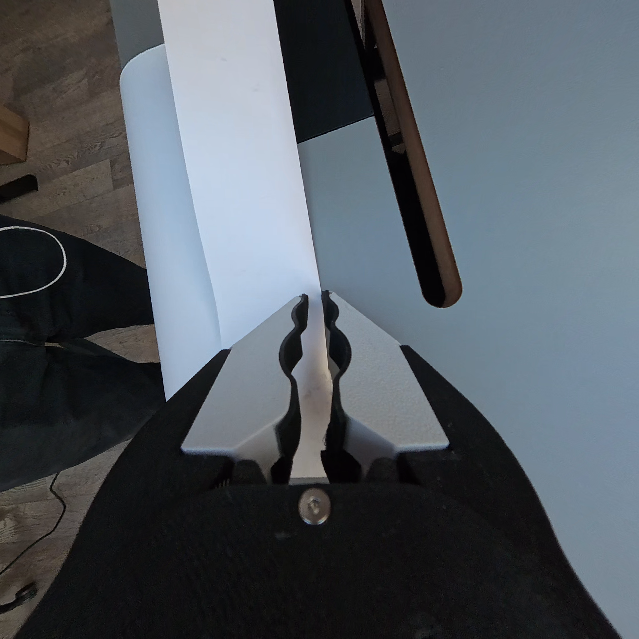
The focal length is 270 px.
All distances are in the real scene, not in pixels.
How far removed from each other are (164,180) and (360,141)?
0.132m

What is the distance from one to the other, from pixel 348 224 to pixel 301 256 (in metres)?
0.033

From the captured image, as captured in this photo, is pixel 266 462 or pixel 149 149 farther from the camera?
pixel 149 149

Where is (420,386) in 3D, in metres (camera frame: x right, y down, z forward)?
(0.030, 0.020, 0.080)

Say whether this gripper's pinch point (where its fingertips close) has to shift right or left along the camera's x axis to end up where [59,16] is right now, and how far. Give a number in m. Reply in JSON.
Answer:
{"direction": "left", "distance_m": 1.331}

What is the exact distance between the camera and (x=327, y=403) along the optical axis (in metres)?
0.153

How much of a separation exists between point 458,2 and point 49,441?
598mm

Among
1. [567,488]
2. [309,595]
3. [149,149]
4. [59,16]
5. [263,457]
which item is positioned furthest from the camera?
[59,16]

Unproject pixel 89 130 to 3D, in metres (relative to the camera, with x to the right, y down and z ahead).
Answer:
(-1.110, -0.912, 1.295)

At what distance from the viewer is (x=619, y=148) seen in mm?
132

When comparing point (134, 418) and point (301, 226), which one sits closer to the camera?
point (301, 226)

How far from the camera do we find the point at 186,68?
0.506 feet

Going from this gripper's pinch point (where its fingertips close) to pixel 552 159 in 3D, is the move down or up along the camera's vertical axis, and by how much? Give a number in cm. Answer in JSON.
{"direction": "up", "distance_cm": 6.9}

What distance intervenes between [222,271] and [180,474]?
125mm

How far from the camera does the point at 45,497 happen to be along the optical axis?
47.86 inches

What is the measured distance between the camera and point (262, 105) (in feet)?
0.520

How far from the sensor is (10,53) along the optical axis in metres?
1.420

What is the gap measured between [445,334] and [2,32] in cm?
268.6

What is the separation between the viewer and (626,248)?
0.129m

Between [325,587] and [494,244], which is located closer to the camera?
[325,587]

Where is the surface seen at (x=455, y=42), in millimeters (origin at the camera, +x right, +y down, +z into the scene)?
(76, -155, 149)

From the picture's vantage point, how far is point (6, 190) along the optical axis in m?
1.331

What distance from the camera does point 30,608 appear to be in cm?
119.6

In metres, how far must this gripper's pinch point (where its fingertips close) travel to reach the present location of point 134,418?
0.514

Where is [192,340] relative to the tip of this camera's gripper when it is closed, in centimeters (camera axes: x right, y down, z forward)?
(-8.0, 2.7, 1.9)

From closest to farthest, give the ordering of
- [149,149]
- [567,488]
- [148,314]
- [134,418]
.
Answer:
[567,488], [149,149], [134,418], [148,314]
